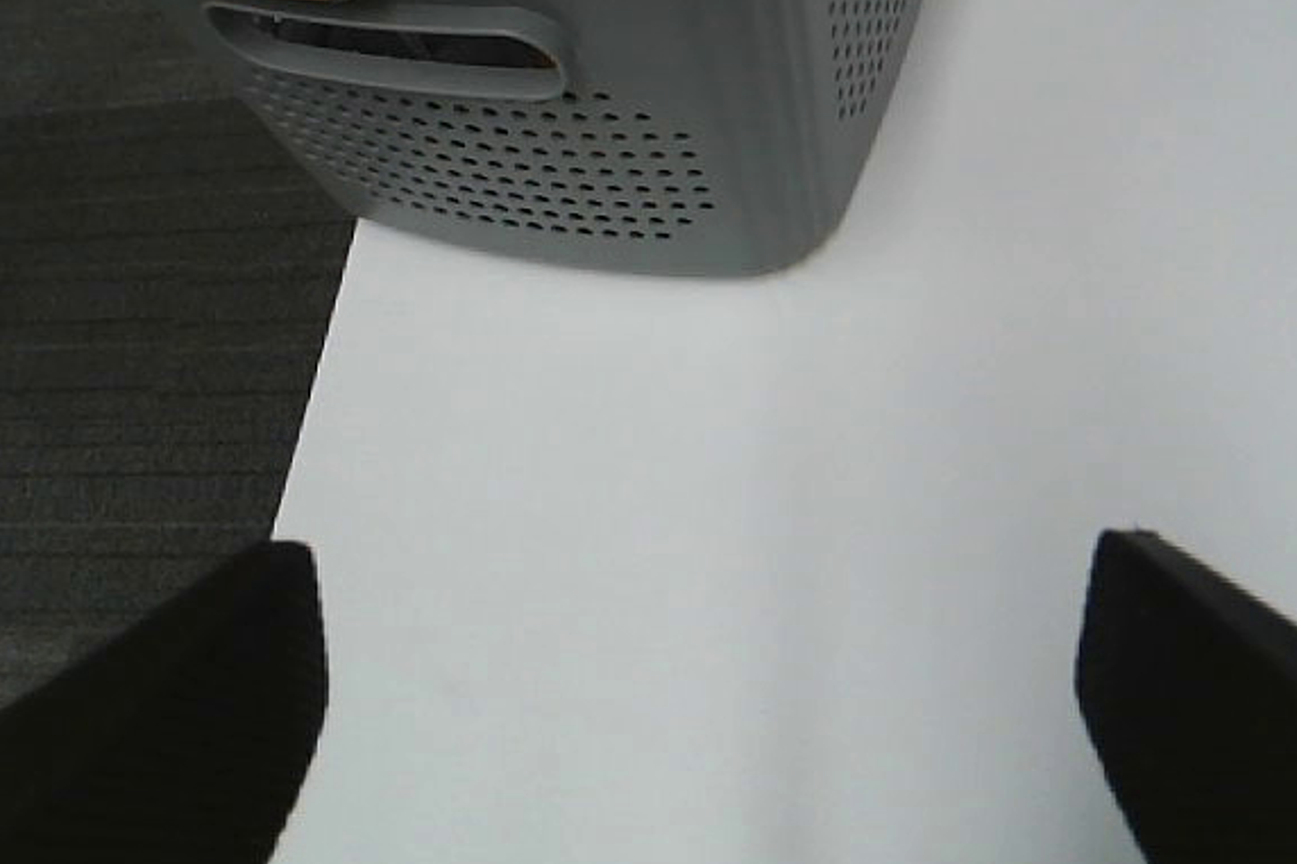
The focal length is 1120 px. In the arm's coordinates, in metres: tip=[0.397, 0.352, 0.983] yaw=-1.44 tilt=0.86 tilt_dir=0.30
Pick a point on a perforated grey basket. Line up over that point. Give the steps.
Perforated grey basket: pixel (713, 30)
Where the gripper would land: (840, 803)
Offset right in the image ≈ -0.017 m
Offset up in the image ≈ 0.185 m
Image right, in the arm's axes = (cos(yaw), sin(yaw)) = (cos(-1.44), sin(-1.44)) = (0.130, -0.991)
Image up, in the arm's axes = (-sin(yaw), cos(yaw)) = (0.991, 0.130)
Move = offset right × image right + offset up × image up = -0.017 × (0.130, -0.991) + 0.185 × (0.991, 0.130) = (0.181, 0.041) m
Goal = tip + move = (0.397, 0.352) + (0.181, 0.041) = (0.578, 0.393) m
Distance to move = √(0.181² + 0.041²) = 0.186 m
Lined up already (within 0.02 m)? 0.186 ≥ 0.02, so no
